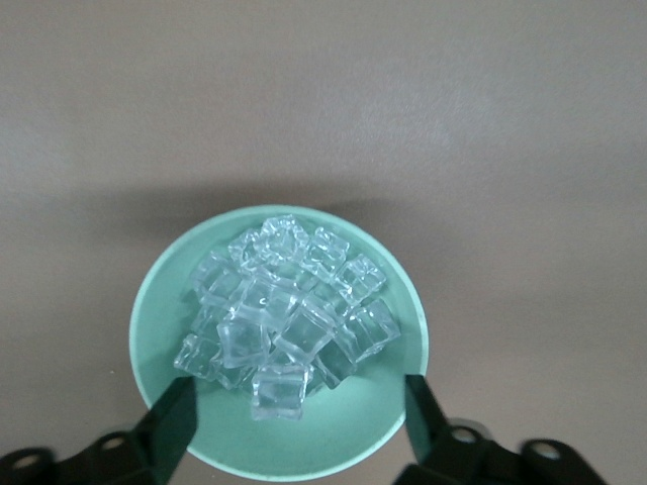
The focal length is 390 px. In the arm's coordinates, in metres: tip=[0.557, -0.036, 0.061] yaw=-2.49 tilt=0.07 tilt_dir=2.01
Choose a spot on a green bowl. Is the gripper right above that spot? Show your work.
Green bowl: at (351, 419)
Where the gripper would land: (304, 351)
Error right in the image ≈ 0.023 m
Error up in the image ≈ -0.030 m
Image right, in the arm's axes = (cos(yaw), sin(yaw)) = (cos(-2.49), sin(-2.49)) = (-0.795, -0.606)
Image up, in the arm's axes = (-sin(yaw), cos(yaw)) = (0.606, -0.795)
Move = error right × image right + error up × image up = 0.023 × (-0.795, -0.606) + (-0.030) × (0.606, -0.795) = (-0.036, 0.010) m
Target = tip + move = (0.557, -0.036) + (-0.036, 0.010) = (0.521, -0.026) m
Distance to move = √((-0.036)² + 0.010²) = 0.037 m
Lined up (within 0.02 m)? 0.037 ≥ 0.02, so no
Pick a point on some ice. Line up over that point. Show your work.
Ice: at (277, 384)
Where the gripper would land: (304, 351)
Error right in the image ≈ -0.014 m
Error up in the image ≈ -0.017 m
Image right, in the arm's axes = (cos(yaw), sin(yaw)) = (cos(-2.49), sin(-2.49)) = (-0.795, -0.606)
Image up, in the arm's axes = (-sin(yaw), cos(yaw)) = (0.606, -0.795)
Move = error right × image right + error up × image up = -0.014 × (-0.795, -0.606) + (-0.017) × (0.606, -0.795) = (0.001, 0.022) m
Target = tip + move = (0.557, -0.036) + (0.001, 0.022) = (0.558, -0.014) m
Distance to move = √(0.001² + 0.022²) = 0.022 m
Lined up already (within 0.02 m)? 0.022 ≥ 0.02, so no
